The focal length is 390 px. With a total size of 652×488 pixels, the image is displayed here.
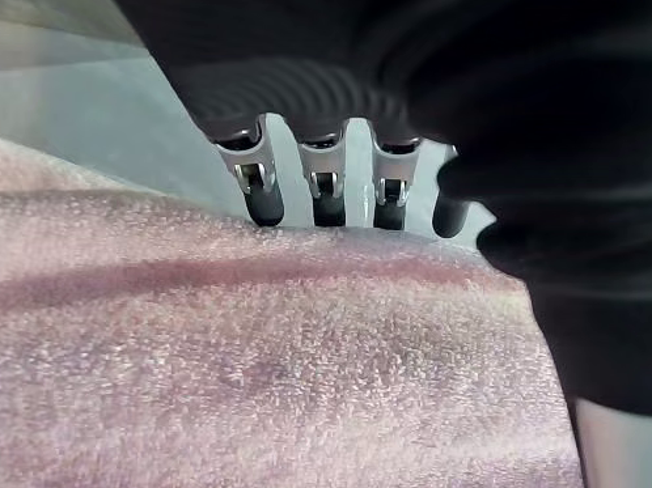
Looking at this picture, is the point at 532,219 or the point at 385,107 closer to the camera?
the point at 532,219

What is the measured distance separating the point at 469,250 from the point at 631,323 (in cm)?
8.0

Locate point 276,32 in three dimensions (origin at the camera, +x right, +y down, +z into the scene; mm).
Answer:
(-9, -39, 78)

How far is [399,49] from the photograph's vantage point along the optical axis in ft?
0.23

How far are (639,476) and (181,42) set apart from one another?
0.391 ft

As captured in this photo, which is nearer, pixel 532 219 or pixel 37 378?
pixel 532 219

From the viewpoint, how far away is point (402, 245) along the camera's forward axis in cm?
13.9

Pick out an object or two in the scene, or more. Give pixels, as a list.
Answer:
- towel [241, 391]

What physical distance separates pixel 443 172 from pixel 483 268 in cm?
6.9

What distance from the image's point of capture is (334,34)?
0.247 ft

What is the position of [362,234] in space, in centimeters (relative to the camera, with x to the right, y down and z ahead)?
(1.3, -0.3, 13.8)

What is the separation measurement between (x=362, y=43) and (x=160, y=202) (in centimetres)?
9.4

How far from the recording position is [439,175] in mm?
81

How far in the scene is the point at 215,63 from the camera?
0.287 feet

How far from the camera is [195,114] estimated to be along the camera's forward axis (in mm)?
106

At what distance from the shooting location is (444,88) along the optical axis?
0.221 ft

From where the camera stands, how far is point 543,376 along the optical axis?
0.12 meters

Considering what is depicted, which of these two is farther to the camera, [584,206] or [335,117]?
[335,117]
